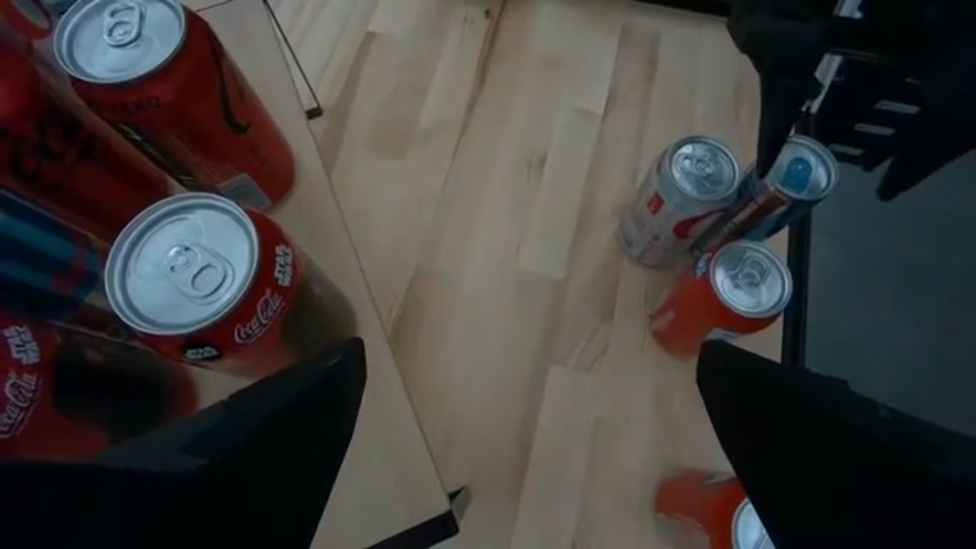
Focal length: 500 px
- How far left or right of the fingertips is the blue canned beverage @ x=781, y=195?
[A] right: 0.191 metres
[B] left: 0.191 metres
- [A]
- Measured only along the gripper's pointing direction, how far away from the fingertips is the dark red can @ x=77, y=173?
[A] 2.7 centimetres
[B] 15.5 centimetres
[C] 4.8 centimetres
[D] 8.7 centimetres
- [B]
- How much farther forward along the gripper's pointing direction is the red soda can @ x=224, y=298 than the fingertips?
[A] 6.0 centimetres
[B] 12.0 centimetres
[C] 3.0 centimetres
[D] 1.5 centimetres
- [A]
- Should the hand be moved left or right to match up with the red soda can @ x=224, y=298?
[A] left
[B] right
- [A]
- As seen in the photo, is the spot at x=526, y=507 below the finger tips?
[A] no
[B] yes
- [B]
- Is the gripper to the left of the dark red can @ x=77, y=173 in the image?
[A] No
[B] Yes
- [A]
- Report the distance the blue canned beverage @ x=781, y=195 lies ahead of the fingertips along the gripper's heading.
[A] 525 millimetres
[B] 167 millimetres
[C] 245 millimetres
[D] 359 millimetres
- [C]
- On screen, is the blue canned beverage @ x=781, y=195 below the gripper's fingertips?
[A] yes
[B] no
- [B]
